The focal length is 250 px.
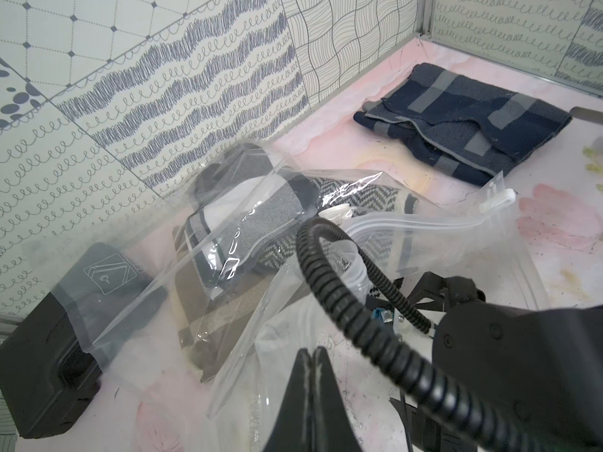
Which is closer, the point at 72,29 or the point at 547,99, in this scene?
the point at 72,29

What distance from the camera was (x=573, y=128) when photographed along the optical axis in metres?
0.404

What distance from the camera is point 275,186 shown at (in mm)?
431

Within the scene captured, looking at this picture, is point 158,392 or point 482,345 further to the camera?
point 158,392

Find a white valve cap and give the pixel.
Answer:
(335, 213)

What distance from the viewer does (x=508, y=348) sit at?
0.336 feet

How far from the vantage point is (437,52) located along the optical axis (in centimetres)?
59.9

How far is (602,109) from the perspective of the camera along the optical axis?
404 mm

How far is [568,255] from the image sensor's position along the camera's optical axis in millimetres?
324

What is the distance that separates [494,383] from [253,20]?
0.581 metres

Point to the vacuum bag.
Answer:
[236, 274]

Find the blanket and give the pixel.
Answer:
(353, 195)

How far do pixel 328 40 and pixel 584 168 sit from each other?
527 millimetres

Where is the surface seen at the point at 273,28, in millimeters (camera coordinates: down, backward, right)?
(-362, -492, -55)

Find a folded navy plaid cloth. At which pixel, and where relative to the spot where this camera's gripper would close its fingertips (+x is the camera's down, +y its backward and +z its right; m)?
(463,118), offset (-0.220, -0.319, 0.271)

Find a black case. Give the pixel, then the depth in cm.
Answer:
(45, 351), 41.9 cm

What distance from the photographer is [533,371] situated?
0.093 m

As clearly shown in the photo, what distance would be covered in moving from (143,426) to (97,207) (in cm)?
38.3

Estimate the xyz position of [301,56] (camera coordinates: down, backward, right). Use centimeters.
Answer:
(-35.3, -55.7, 0.1)

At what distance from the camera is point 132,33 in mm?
395

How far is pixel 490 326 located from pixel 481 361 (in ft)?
0.051

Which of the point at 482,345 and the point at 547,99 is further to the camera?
the point at 547,99
